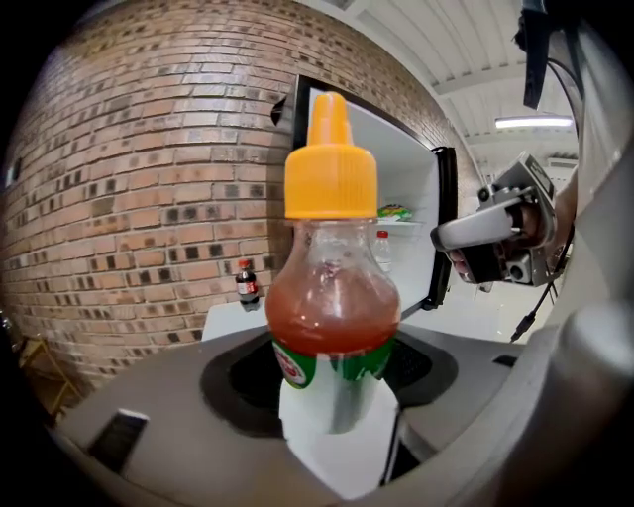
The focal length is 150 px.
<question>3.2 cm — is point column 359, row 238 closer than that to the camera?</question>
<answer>No</answer>
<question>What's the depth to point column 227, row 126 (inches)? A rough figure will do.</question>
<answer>13 in.</answer>
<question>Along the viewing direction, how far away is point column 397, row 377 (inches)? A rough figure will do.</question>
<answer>3 in.</answer>
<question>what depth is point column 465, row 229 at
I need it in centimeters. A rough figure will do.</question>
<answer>11 cm, roughly.</answer>
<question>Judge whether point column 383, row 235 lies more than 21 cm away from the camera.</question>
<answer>Yes</answer>
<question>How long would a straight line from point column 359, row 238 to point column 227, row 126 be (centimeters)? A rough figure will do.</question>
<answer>Approximately 56 cm.</answer>
